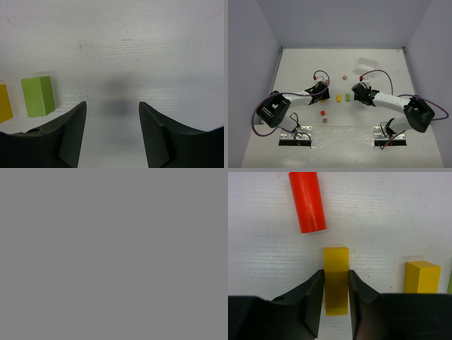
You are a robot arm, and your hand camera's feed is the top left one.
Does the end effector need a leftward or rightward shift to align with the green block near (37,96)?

Left, judging by the image.

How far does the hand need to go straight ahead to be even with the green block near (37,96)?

1.5 centimetres ahead.

